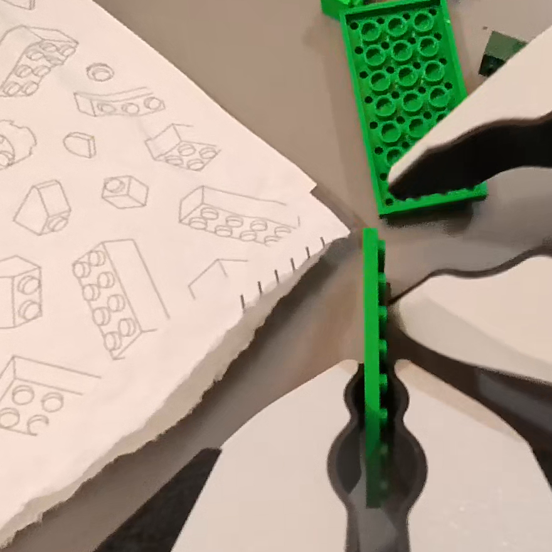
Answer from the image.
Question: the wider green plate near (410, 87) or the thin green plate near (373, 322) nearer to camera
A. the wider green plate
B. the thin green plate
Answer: B. the thin green plate

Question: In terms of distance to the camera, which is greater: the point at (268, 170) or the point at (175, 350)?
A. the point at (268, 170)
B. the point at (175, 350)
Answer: A. the point at (268, 170)

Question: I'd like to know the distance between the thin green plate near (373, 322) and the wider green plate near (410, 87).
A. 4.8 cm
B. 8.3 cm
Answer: B. 8.3 cm

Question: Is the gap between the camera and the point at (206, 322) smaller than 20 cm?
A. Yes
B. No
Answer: A. Yes

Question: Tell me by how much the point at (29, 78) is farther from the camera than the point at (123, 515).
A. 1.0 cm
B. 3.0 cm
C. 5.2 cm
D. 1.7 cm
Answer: B. 3.0 cm

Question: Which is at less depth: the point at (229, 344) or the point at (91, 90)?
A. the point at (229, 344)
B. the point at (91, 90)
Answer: A. the point at (229, 344)

